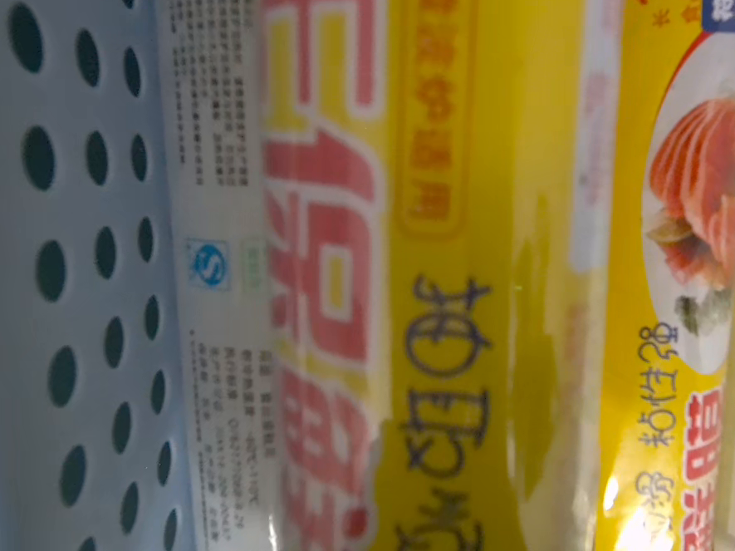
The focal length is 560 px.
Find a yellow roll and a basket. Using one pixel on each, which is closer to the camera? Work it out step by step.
Yellow roll: at (450, 219), depth ≈ 5.6 cm
Basket: at (61, 219), depth ≈ 8.2 cm
Depths: 5.6 < 8.2
Closer to the camera: yellow roll
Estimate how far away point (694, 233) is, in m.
0.111
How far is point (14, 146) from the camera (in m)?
0.075
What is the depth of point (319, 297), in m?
0.060
